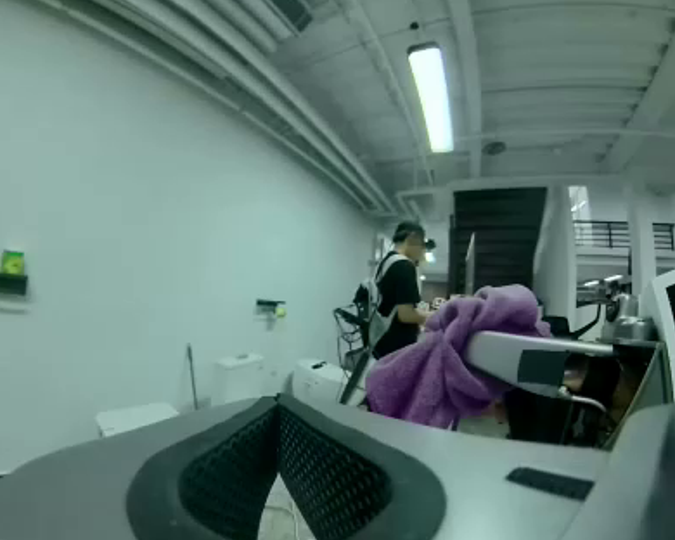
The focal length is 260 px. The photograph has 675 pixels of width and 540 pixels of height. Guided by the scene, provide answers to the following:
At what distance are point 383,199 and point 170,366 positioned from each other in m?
3.186

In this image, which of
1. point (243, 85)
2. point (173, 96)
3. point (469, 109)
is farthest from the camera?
point (469, 109)

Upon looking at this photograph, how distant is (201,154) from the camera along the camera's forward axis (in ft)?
4.914

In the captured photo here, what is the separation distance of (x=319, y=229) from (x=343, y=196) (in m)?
0.861

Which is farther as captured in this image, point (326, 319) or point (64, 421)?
point (326, 319)

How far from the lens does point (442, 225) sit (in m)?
4.777

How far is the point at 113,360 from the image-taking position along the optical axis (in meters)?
1.020

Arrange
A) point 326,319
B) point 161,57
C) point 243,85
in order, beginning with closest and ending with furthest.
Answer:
point 161,57 < point 243,85 < point 326,319

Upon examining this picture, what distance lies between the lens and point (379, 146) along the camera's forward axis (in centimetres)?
289.7

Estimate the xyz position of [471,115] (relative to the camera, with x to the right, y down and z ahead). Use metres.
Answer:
(1.218, -1.310, 2.074)

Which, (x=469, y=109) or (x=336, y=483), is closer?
(x=336, y=483)

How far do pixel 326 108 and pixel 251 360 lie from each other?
228.5 cm

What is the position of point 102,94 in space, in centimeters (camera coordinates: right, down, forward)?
(-116.3, -95.8, 86.0)

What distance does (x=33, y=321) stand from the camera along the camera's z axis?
66.0 centimetres

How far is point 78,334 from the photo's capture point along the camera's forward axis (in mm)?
857

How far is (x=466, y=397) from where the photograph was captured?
7.32 inches

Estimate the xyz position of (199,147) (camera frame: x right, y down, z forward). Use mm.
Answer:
(-878, -831, 1481)

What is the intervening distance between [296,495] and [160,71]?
1991mm

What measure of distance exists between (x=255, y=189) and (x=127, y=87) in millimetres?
1188

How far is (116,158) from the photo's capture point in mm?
992

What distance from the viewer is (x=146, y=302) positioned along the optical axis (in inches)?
47.49

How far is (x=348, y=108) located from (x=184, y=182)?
1.696 m

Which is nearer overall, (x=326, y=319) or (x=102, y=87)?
(x=102, y=87)
